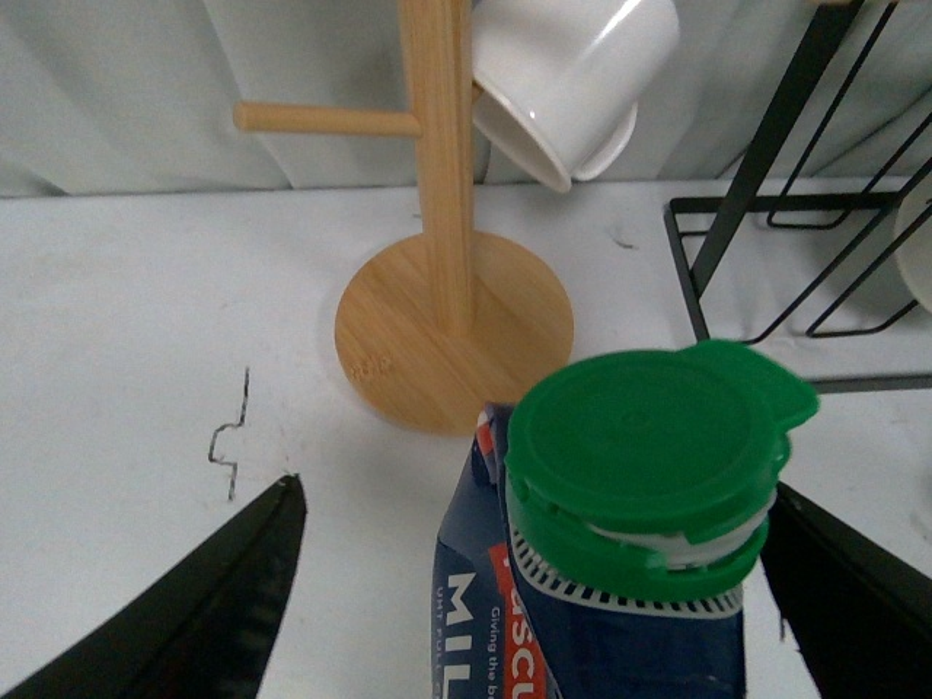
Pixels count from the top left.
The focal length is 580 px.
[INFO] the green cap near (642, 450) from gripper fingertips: 1.7 inches
